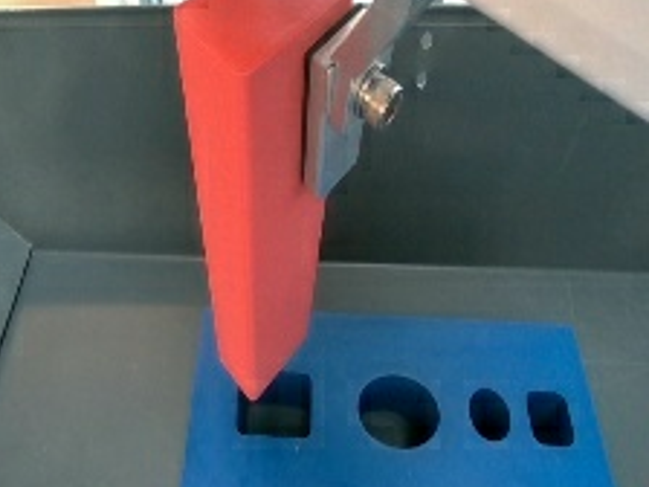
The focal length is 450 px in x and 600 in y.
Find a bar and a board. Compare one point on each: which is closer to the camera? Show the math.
Bar: pixel (253, 169), depth ≈ 12.6 cm
Board: pixel (328, 471), depth ≈ 24.4 cm
Comparison: 12.6 < 24.4
Closer: bar
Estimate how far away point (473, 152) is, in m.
0.303
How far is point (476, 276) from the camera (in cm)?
34.5
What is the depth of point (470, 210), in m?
0.325
